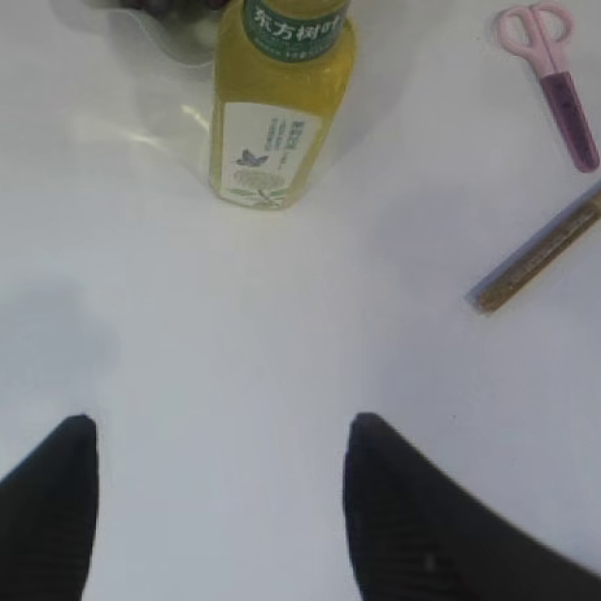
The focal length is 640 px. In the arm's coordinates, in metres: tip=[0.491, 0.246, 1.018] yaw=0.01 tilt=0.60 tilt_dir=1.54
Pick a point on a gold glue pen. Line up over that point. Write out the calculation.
Gold glue pen: at (570, 227)
Going straight down, the gripper lands at: (198, 446)
Error right in the image ≈ 0.223 m
Error up in the image ≈ 0.134 m
Image right, in the arm's axes = (cos(yaw), sin(yaw)) = (cos(0.01), sin(0.01)) = (1.000, 0.010)
Image up, in the arm's axes = (-sin(yaw), cos(yaw)) = (-0.010, 1.000)
Move = error right × image right + error up × image up = 0.223 × (1.000, 0.010) + 0.134 × (-0.010, 1.000) = (0.222, 0.136) m
New position = tip + move = (0.491, 0.246) + (0.222, 0.136) = (0.713, 0.382) m
Distance to move = √(0.222² + 0.136²) = 0.260 m
Lined up before the move (within 0.02 m)? 0.260 ≥ 0.02, so no
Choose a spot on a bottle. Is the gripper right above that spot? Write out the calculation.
Bottle: at (284, 57)
Going straight down, the gripper lands at: (198, 446)
Error right in the image ≈ 0.028 m
Error up in the image ≈ 0.150 m
Image right, in the arm's axes = (cos(yaw), sin(yaw)) = (cos(0.01), sin(0.01)) = (1.000, 0.010)
Image up, in the arm's axes = (-sin(yaw), cos(yaw)) = (-0.010, 1.000)
Move = error right × image right + error up × image up = 0.028 × (1.000, 0.010) + 0.150 × (-0.010, 1.000) = (0.026, 0.150) m
New position = tip + move = (0.491, 0.246) + (0.026, 0.150) = (0.517, 0.396) m
Distance to move = √(0.026² + 0.150²) = 0.152 m
Lined up (within 0.02 m)? 0.152 ≥ 0.02, so no
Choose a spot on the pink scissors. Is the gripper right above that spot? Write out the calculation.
Pink scissors: at (544, 51)
Going straight down, the gripper lands at: (198, 446)
Error right in the image ≈ 0.225 m
Error up in the image ≈ 0.260 m
Image right, in the arm's axes = (cos(yaw), sin(yaw)) = (cos(0.01), sin(0.01)) = (1.000, 0.010)
Image up, in the arm's axes = (-sin(yaw), cos(yaw)) = (-0.010, 1.000)
Move = error right × image right + error up × image up = 0.225 × (1.000, 0.010) + 0.260 × (-0.010, 1.000) = (0.222, 0.262) m
New position = tip + move = (0.491, 0.246) + (0.222, 0.262) = (0.713, 0.508) m
Distance to move = √(0.222² + 0.262²) = 0.343 m
Lined up (within 0.02 m)? 0.343 ≥ 0.02, so no
